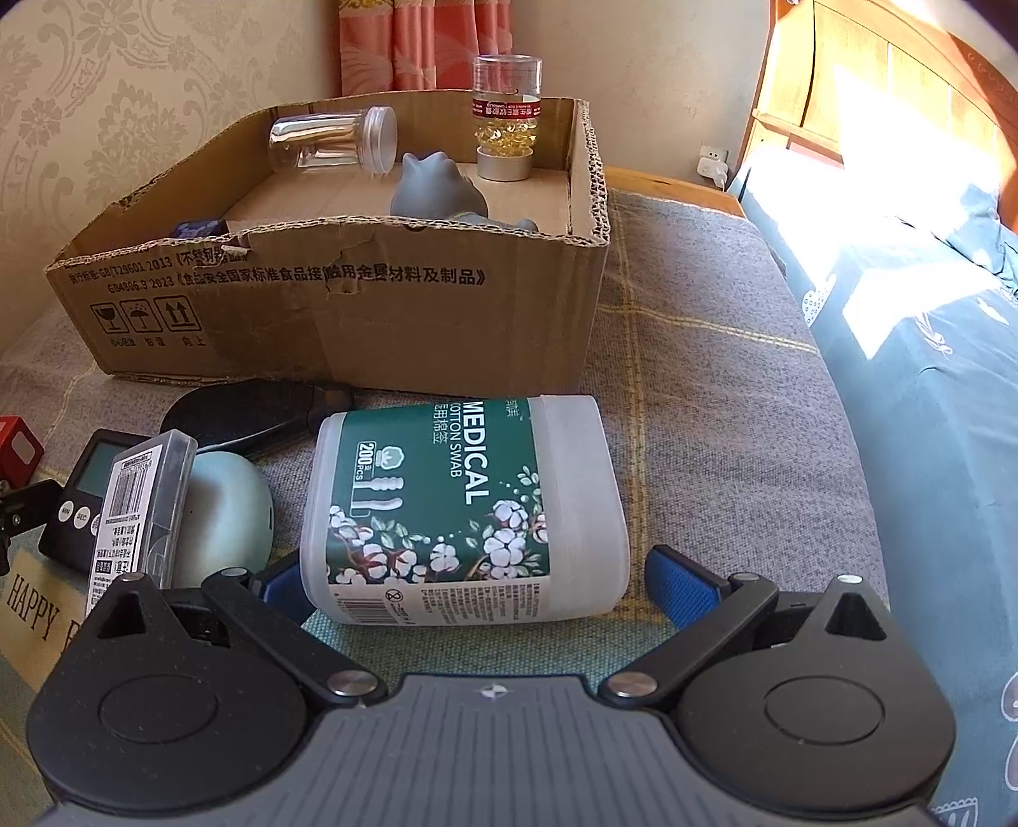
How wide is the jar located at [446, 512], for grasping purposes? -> Approximately 8.1 cm
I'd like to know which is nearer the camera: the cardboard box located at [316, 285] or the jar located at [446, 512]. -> The jar
